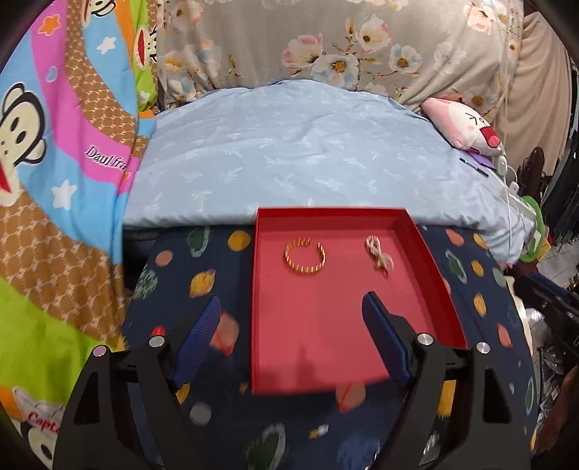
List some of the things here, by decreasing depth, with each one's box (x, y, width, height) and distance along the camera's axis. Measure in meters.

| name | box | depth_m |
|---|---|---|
| light blue blanket | [124, 80, 410, 182] | 0.434 |
| gold brooch | [365, 236, 29, 37] | 0.305 |
| gold bracelet | [284, 238, 42, 36] | 0.301 |
| red tray | [251, 208, 215, 186] | 0.242 |

